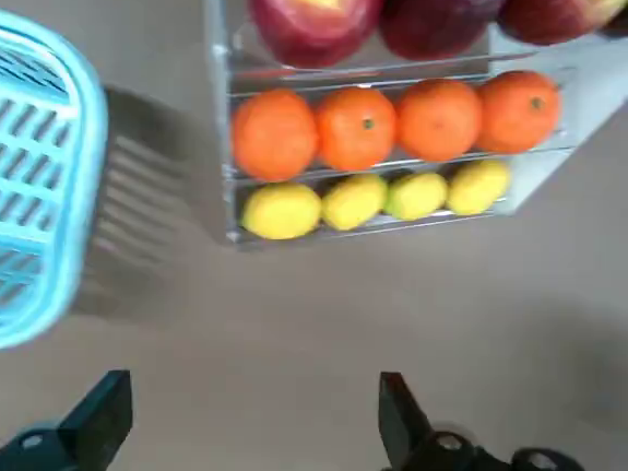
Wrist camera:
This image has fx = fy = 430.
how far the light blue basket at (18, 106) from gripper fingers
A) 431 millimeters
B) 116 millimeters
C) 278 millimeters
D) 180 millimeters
A

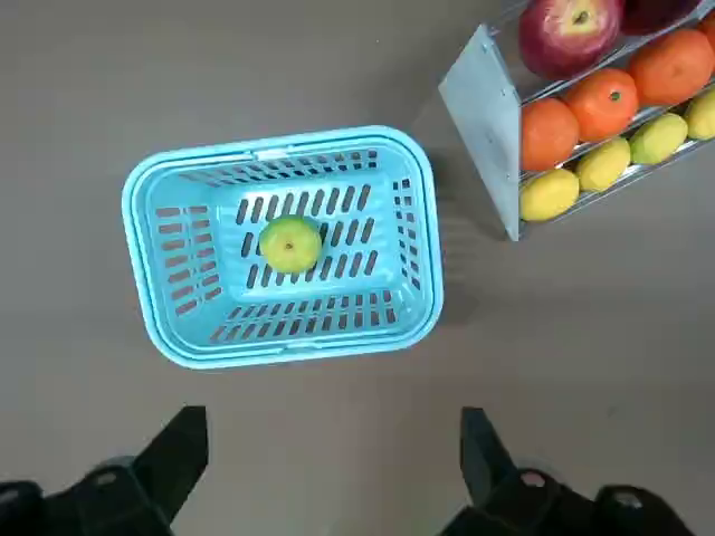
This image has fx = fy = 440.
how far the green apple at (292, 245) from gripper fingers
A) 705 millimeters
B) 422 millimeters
B

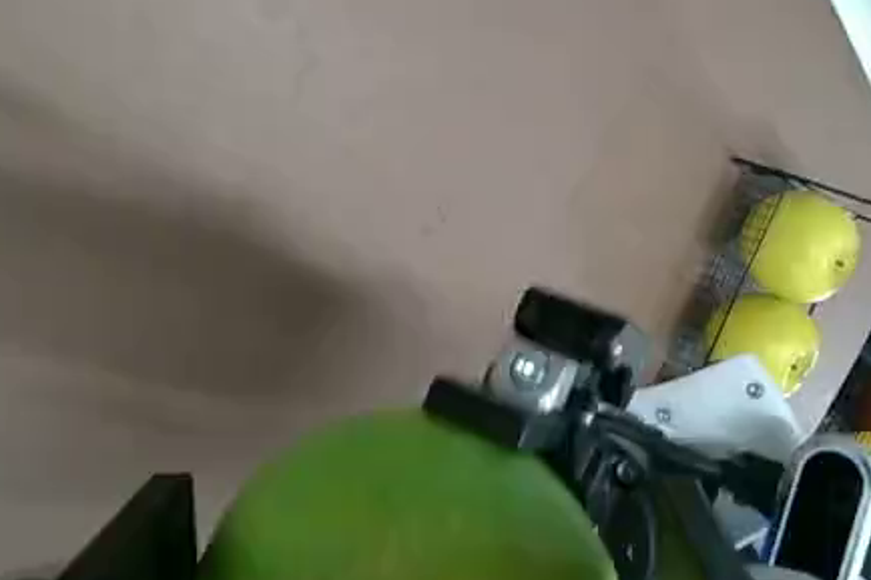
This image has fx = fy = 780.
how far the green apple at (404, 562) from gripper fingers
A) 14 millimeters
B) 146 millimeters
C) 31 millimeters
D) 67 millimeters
C

